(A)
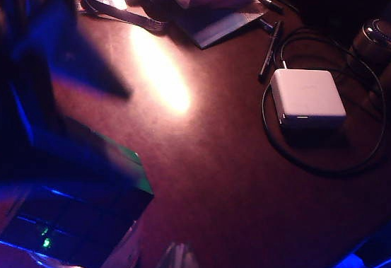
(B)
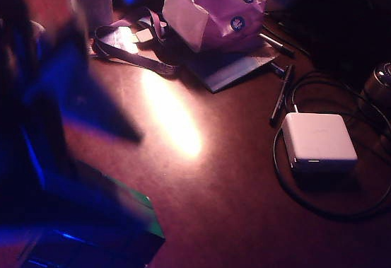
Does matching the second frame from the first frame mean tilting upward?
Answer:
yes
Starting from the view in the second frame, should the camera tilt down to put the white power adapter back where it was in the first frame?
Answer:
yes
